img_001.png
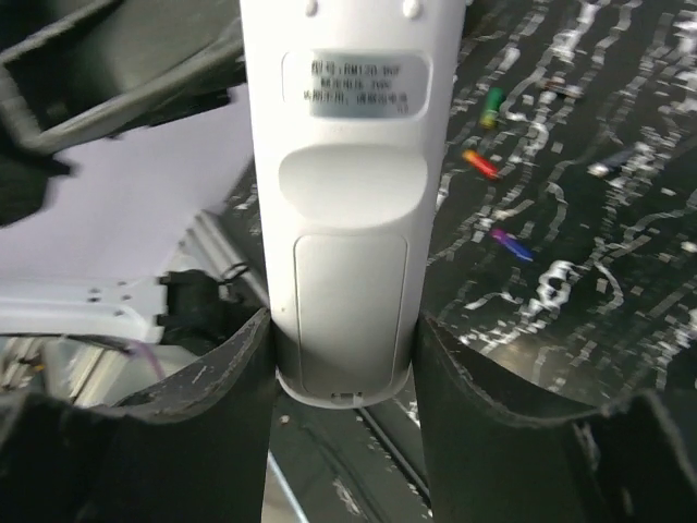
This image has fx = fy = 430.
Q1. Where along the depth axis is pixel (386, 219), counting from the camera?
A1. 9.9 cm

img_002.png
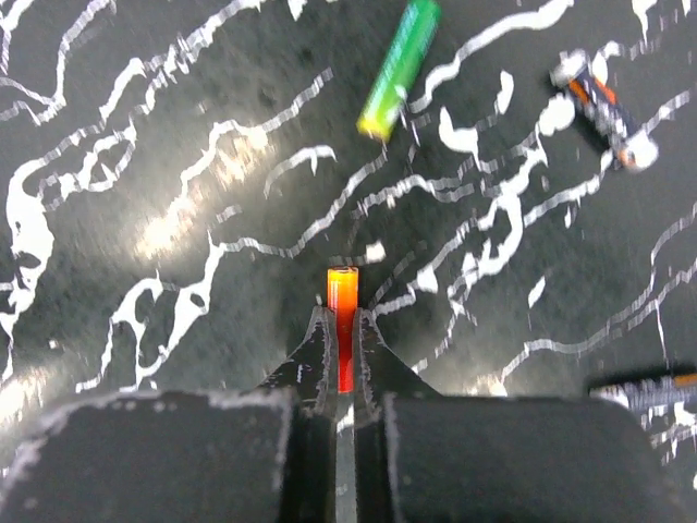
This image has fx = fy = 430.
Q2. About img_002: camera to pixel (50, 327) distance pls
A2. 15.5 cm

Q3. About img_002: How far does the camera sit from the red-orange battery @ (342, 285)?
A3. 14.3 cm

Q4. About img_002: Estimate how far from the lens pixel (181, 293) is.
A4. 15.3 cm

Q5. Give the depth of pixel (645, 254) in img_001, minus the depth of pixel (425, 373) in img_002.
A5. 17.5 cm

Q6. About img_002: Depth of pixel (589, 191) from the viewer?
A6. 14.6 cm

